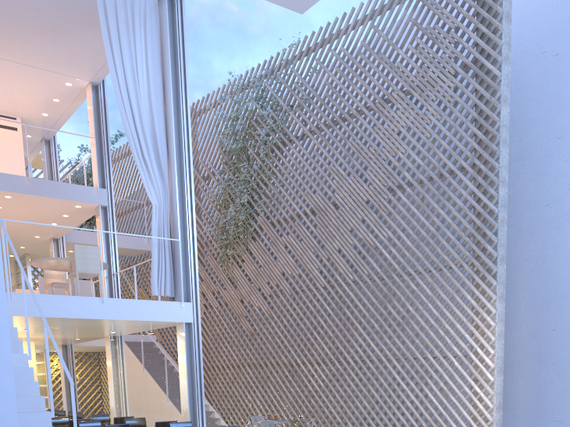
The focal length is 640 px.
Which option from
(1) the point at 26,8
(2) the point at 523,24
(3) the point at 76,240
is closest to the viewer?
(1) the point at 26,8

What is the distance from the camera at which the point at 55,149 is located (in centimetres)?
920

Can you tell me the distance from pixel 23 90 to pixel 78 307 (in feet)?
11.4

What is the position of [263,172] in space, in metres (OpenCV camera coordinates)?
(-0.23, -0.41, 8.03)

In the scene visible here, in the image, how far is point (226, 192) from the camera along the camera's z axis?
8251 millimetres

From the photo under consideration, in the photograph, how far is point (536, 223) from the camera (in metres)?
6.34

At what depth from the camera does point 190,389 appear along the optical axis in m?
5.52

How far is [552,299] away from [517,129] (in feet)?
5.44

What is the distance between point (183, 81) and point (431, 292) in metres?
2.65

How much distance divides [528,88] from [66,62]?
432 cm

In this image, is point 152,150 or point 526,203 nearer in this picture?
point 152,150

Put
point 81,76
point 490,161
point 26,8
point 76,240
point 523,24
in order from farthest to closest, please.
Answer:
1. point 76,240
2. point 81,76
3. point 523,24
4. point 26,8
5. point 490,161

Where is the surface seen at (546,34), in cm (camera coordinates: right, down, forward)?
(235, -148, 667)

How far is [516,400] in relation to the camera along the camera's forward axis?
609 centimetres

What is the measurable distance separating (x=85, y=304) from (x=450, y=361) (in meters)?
3.84

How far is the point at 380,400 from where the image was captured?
607cm

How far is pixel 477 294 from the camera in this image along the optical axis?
5472 mm

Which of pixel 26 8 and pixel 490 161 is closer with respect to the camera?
pixel 490 161

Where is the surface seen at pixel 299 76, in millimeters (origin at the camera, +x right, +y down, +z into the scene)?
(165, -1281, 7638)

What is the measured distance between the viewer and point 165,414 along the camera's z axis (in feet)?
26.4

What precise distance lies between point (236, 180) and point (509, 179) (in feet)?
10.3

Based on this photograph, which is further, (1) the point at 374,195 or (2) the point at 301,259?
(2) the point at 301,259

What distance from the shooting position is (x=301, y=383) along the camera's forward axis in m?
6.99
